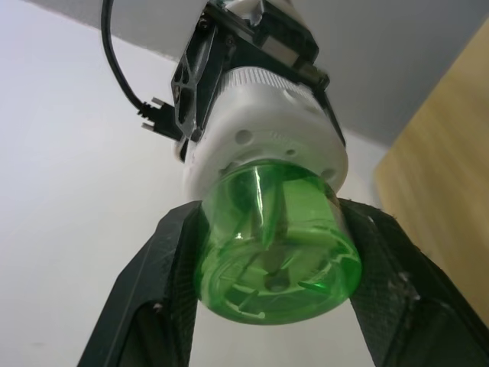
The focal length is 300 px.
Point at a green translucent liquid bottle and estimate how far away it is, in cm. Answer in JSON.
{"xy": [279, 245], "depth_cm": 7.3}
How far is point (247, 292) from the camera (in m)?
0.078
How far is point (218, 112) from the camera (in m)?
0.098
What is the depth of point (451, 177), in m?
0.336
